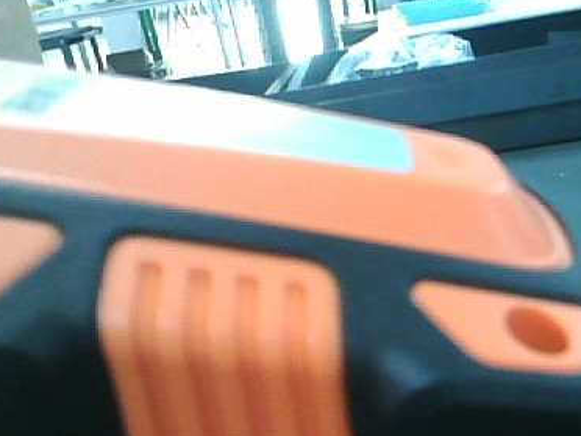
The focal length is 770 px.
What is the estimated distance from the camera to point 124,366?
2.49 inches

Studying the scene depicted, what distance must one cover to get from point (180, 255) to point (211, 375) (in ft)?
0.035

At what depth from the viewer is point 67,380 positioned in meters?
0.063

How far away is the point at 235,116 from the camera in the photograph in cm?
9.1

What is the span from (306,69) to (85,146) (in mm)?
1614

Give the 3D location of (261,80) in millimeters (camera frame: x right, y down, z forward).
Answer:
(-61, -297, 1709)

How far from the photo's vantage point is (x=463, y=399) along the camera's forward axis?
6.0 cm

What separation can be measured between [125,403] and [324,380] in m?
0.016

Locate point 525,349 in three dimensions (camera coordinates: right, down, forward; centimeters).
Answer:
(2.0, 1.1, 6.5)

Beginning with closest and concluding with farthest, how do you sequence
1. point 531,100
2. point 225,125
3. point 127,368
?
point 127,368 → point 225,125 → point 531,100

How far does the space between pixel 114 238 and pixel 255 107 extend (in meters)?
0.035

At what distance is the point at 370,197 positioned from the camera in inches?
3.03

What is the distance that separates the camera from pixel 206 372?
0.064 metres

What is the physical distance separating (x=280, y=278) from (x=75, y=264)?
0.017 meters

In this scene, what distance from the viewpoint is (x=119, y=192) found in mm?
72

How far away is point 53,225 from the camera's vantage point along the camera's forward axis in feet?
0.225

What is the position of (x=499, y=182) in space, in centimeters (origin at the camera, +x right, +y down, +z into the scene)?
(2.3, -0.4, 8.4)

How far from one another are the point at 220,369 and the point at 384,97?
0.732m

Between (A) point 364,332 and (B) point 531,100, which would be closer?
(A) point 364,332

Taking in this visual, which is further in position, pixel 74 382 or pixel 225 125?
pixel 225 125

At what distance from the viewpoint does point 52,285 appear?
65mm

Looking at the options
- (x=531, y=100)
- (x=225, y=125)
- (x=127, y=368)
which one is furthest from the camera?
(x=531, y=100)

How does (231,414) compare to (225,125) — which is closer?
(231,414)
